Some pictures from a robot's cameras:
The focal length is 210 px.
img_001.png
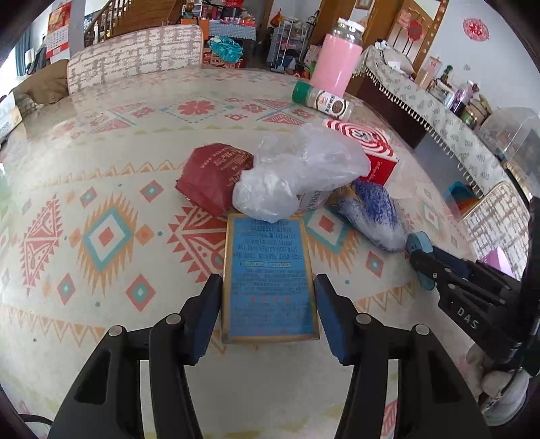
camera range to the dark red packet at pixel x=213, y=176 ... 140 millimetres
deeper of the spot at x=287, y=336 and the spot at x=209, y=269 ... The spot at x=209, y=269
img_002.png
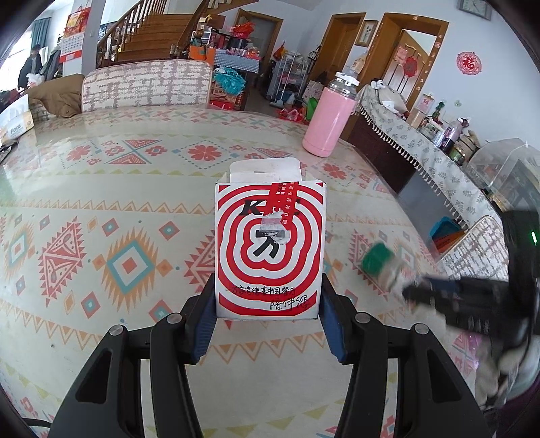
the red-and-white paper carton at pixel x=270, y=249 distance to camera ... 102 millimetres
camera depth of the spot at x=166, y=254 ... 182 millimetres
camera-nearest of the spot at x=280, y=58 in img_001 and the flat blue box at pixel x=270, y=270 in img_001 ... The flat blue box at pixel x=270, y=270 in img_001
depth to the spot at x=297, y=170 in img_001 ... 129 millimetres
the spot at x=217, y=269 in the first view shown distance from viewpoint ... 136 millimetres
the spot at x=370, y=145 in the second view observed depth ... 1300 millimetres
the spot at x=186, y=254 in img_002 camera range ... 189 millimetres
